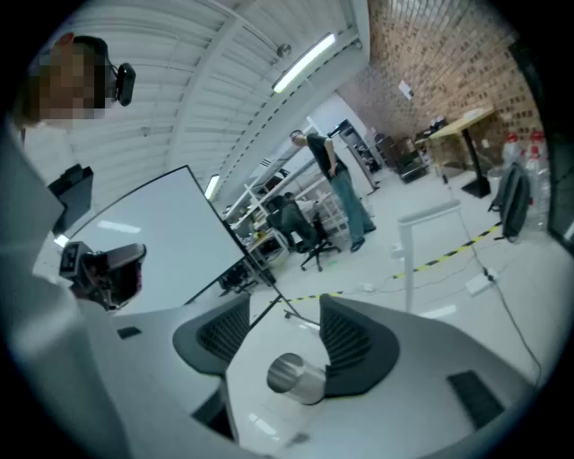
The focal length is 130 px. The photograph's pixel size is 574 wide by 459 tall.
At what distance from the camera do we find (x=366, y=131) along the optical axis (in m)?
5.12

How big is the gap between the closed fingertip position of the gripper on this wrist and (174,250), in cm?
97.6

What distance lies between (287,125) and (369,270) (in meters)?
3.23

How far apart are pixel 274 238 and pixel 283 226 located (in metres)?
2.43

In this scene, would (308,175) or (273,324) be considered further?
(308,175)

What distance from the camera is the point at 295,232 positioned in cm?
180.1

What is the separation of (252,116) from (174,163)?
1.77 metres

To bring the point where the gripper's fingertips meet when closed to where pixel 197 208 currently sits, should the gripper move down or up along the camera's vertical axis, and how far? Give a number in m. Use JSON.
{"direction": "up", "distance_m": 0.194}

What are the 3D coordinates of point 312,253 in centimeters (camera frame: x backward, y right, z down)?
(-205.4, 40.6, 40.1)

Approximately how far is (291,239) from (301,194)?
1104mm

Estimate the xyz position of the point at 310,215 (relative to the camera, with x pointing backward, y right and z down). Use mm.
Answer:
(-1947, 355, -173)

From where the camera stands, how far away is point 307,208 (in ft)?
5.83

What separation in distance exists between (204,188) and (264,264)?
2.83 meters

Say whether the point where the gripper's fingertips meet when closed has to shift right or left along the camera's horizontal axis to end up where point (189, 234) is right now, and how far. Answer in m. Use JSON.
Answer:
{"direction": "left", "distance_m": 0.663}

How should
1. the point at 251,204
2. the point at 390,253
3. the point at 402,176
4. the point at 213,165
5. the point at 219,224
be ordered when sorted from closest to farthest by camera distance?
the point at 219,224 → the point at 390,253 → the point at 402,176 → the point at 213,165 → the point at 251,204

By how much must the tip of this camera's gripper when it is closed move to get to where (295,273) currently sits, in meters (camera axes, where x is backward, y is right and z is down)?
(-2.049, 0.157, 0.713)

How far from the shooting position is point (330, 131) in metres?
5.61

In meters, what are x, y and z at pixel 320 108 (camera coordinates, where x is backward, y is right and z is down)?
(-5.064, 1.612, -5.593)

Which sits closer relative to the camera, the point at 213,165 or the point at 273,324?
the point at 273,324

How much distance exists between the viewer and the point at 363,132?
5230 millimetres

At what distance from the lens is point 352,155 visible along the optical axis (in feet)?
10.01

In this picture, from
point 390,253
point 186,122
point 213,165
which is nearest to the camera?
point 390,253

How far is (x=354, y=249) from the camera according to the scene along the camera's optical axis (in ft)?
5.29

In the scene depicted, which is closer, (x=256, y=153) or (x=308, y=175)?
(x=256, y=153)

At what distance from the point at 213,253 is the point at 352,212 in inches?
61.27

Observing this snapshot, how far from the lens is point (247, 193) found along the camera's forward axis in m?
3.23

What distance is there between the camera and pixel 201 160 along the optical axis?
2.48 m
